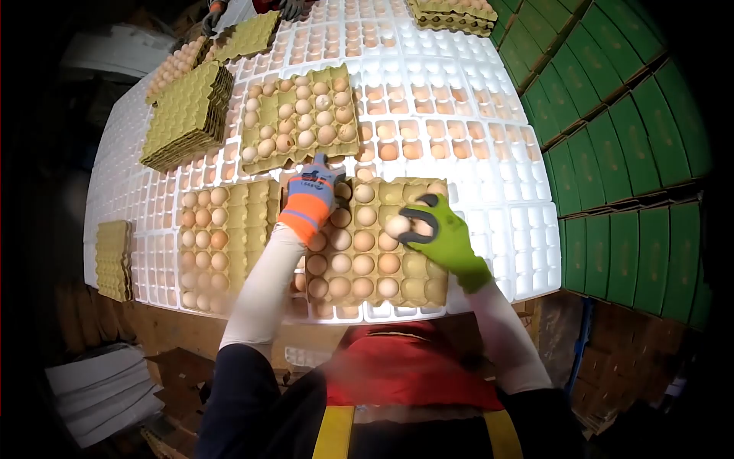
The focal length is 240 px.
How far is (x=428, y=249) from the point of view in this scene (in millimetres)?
355

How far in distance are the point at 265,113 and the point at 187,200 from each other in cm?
29.5

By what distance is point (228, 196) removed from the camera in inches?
17.80

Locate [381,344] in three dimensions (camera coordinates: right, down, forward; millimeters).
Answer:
(38, 232, 432)

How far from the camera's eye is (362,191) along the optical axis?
47.0 cm

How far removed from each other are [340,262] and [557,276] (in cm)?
58.3

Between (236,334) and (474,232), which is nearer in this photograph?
(236,334)

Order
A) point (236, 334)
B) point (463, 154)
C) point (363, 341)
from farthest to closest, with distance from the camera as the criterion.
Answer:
point (463, 154), point (363, 341), point (236, 334)

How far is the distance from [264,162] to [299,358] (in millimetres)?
1215

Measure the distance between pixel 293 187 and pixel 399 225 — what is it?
19.0cm

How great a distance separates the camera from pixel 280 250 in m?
0.321

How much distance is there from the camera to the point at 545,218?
0.481 meters

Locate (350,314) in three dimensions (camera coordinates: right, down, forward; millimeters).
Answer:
(-25, 194, 510)

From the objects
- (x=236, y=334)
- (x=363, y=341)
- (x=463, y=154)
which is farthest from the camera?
(x=463, y=154)

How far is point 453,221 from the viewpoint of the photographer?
34.7 centimetres

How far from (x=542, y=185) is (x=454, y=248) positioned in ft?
1.377

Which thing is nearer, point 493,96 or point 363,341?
point 363,341

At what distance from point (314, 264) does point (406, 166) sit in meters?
0.304

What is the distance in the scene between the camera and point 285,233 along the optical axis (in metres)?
0.328

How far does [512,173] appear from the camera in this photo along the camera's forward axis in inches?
19.79

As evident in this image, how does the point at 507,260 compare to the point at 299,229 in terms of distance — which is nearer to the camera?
the point at 299,229

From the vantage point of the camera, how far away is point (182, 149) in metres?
0.483

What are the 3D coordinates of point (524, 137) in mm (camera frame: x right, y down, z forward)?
(484, -275, 534)
